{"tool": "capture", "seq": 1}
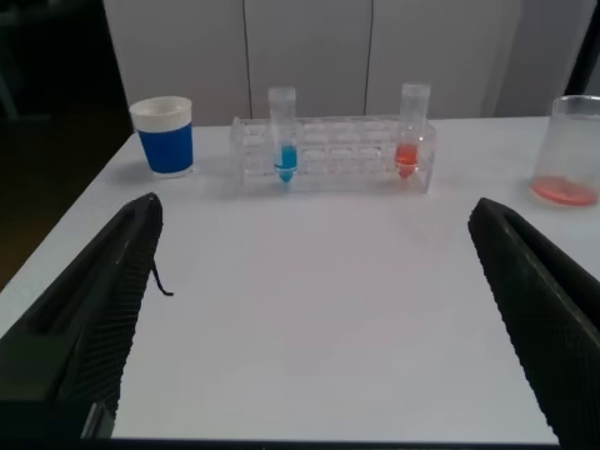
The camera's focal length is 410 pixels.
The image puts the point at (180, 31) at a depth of 116.6 cm.
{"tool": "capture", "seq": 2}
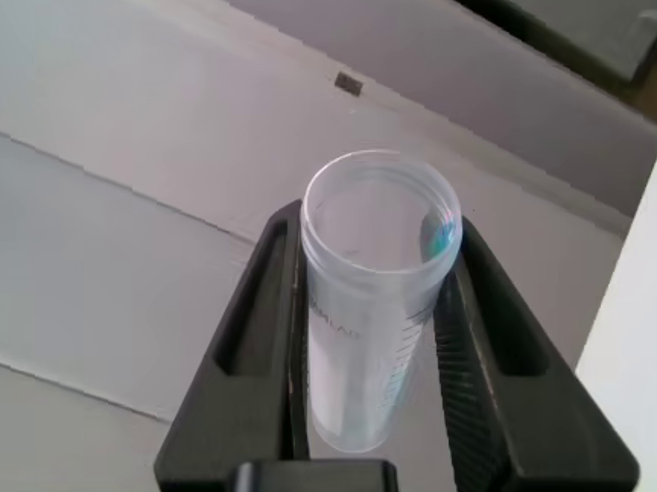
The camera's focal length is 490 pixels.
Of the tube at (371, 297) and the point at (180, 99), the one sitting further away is the point at (180, 99).
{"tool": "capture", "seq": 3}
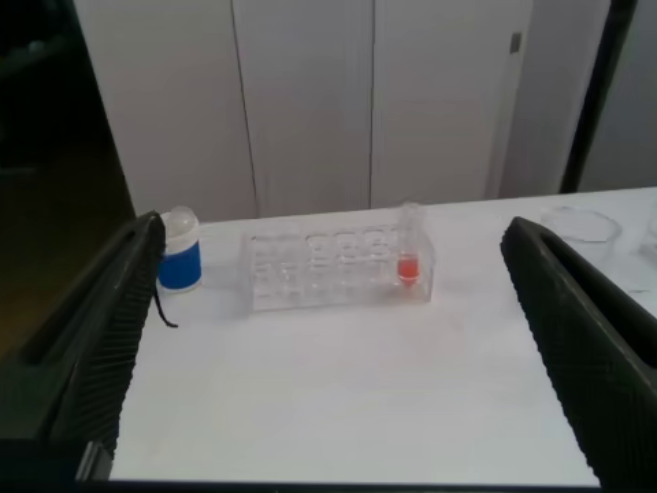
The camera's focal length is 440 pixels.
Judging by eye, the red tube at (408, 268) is 55.4 cm from the camera.
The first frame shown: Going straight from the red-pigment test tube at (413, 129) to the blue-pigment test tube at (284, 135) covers 15.1 cm.
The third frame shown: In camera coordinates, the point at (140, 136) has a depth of 122.6 cm.
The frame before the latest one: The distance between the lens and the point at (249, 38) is 73.1 cm.
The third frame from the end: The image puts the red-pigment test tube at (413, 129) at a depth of 47.9 cm.
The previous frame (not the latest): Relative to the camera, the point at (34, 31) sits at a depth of 76.3 cm.
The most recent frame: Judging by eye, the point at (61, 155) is 326.5 cm from the camera.
